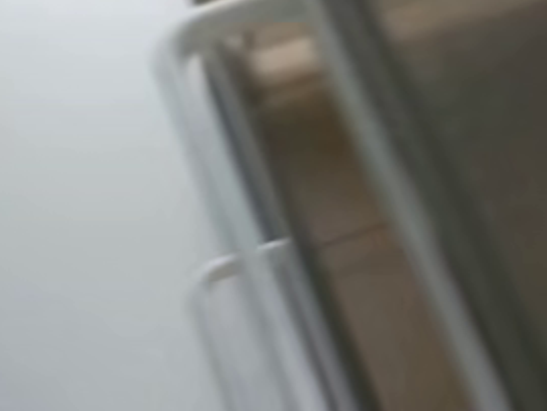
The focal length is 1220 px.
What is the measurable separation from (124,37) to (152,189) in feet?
0.220

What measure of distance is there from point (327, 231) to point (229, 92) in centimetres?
6.4

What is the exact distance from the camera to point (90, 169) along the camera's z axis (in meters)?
0.468

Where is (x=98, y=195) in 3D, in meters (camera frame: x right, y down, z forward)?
(-0.065, -0.004, 0.464)

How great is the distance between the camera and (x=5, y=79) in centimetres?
48.3

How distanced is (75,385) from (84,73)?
122 millimetres

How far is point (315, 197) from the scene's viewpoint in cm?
46.1

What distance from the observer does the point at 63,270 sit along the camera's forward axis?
17.84 inches

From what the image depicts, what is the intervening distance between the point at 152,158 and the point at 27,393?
9.6 cm

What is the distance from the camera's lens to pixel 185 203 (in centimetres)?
46.2

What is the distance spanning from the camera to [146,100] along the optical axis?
0.479 meters

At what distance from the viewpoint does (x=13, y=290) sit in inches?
17.74

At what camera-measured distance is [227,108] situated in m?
0.447

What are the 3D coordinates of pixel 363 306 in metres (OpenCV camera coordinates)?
(0.033, 0.037, 0.445)

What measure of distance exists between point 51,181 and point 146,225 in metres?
0.040

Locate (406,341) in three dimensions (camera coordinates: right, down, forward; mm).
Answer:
(48, 49, 440)

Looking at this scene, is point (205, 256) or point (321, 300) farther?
point (205, 256)

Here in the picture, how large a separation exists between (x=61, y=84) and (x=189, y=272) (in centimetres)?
9.3

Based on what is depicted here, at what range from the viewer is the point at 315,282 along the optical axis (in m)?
0.378
